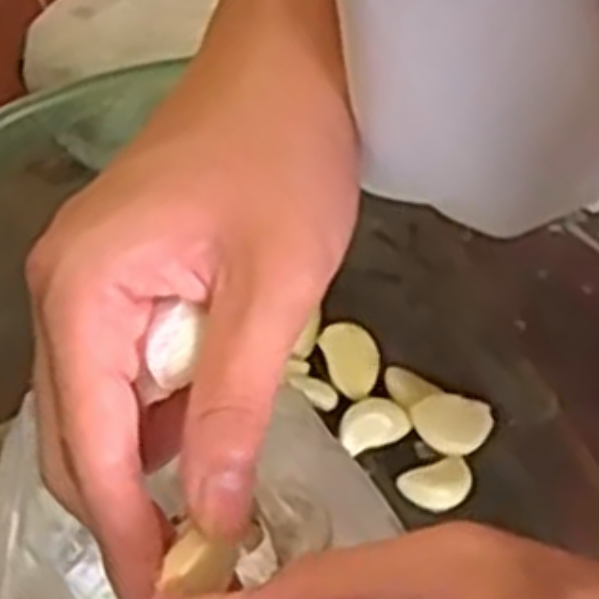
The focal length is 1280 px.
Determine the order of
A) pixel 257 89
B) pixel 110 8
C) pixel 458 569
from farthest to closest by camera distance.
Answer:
pixel 110 8 > pixel 257 89 > pixel 458 569

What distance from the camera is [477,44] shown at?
272 millimetres

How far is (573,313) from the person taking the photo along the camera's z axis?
1.406ft

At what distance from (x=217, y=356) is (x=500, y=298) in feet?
0.558

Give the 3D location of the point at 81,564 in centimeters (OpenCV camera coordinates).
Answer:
(-6.5, 7.9, 38.4)

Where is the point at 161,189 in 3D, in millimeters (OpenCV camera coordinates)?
(-33, -26, 301)

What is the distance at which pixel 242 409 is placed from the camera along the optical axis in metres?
0.303

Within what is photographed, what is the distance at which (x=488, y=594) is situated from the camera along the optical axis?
0.277 metres

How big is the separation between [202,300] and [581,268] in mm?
154

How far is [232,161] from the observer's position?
0.305 meters

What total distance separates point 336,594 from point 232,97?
12.0 cm

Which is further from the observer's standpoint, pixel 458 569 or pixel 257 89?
pixel 257 89

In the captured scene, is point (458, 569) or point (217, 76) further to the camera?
point (217, 76)

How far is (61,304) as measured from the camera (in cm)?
29.7

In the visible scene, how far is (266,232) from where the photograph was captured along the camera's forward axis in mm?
303

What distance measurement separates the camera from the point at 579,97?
0.313 meters

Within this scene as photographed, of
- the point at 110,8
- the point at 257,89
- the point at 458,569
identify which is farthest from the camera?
the point at 110,8

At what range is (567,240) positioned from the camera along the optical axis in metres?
0.414

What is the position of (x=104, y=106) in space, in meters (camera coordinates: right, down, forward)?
(-0.063, -0.063, 0.407)

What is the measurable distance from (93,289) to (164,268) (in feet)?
0.062

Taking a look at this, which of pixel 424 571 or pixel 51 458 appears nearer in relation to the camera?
pixel 424 571

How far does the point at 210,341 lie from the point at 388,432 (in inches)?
7.03
